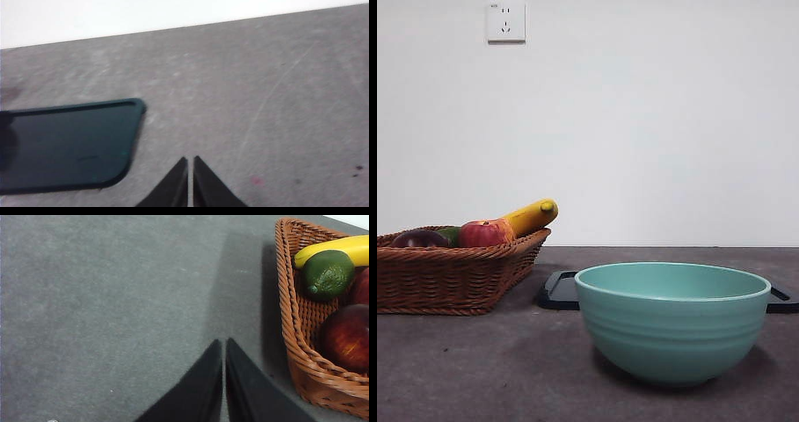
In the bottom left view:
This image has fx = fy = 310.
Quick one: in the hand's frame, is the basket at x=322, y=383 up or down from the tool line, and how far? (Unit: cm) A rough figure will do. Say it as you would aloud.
seven centimetres down

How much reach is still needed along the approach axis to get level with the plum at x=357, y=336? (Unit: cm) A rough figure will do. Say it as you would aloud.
twelve centimetres

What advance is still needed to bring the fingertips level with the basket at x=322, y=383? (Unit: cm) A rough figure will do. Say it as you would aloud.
seven centimetres

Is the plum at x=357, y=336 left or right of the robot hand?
right

